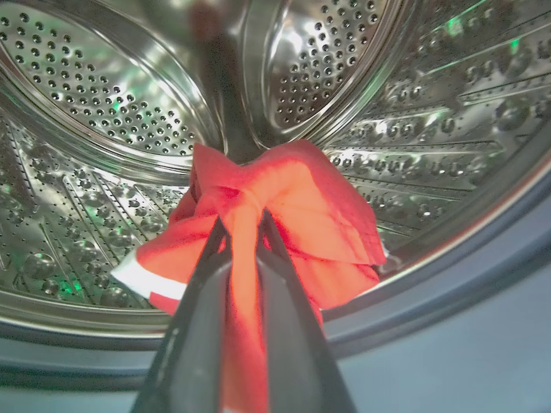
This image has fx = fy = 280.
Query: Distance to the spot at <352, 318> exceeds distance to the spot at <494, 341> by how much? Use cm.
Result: 5.5 centimeters
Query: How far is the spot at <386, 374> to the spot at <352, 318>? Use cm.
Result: 4.0 centimeters
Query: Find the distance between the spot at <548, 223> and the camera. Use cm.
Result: 14.4 centimeters
